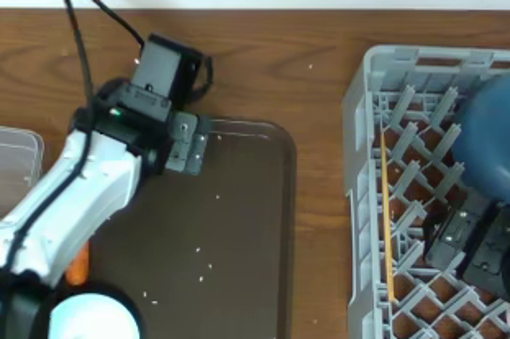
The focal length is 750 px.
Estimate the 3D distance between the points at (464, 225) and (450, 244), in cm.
1.9
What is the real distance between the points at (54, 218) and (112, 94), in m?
0.303
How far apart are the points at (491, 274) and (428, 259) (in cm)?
4.7
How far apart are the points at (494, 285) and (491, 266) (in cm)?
1.6
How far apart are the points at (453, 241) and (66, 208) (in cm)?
30.2
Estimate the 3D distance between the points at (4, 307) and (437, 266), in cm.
34.3
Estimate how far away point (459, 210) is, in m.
0.582
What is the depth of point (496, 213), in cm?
56.2
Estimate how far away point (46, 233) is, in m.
0.541
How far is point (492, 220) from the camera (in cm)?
56.3
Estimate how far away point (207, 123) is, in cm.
83.9
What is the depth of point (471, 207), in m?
0.581
